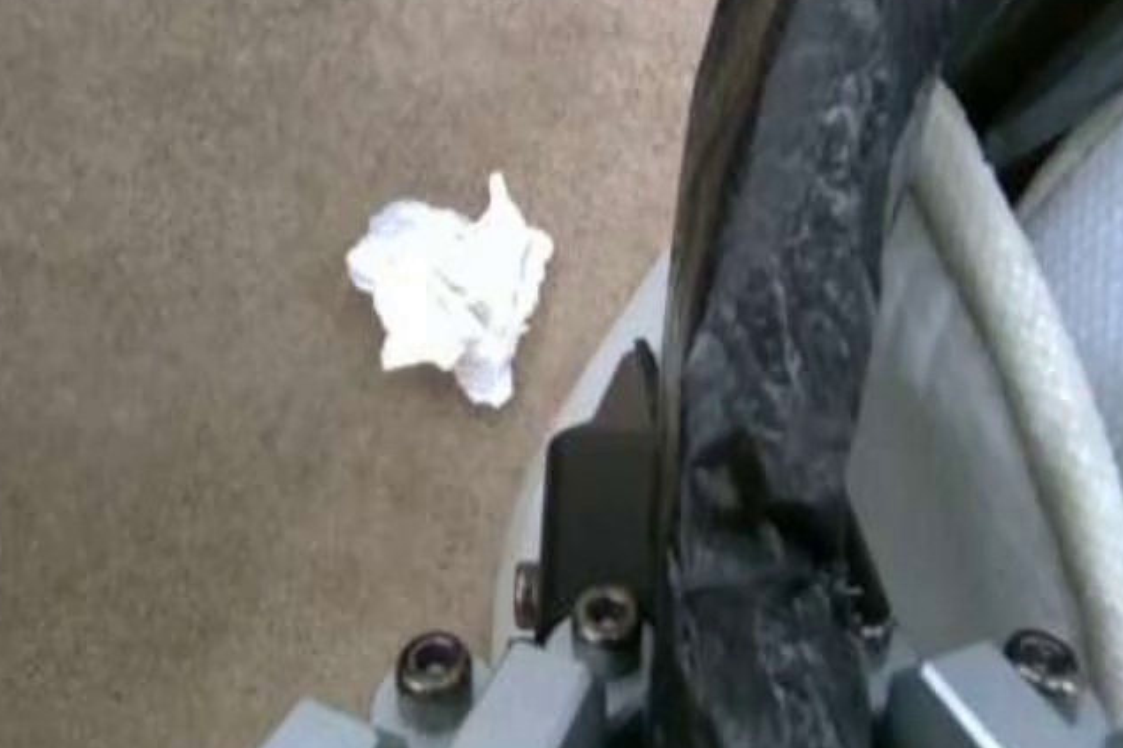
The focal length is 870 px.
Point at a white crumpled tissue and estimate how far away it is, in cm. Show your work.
Pixel: (451, 287)
Opposite edges: (349, 249), (538, 302)
Span in the image = √((538 - 349)² + (302 - 249)²) = 196 px
Real span ≈ 9.6 cm
Depth = focal length × real span / span in the image = 870 × 9.6 / 196 = 42.6 cm
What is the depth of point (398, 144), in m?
0.471
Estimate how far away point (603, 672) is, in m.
0.094
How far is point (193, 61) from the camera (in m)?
0.457
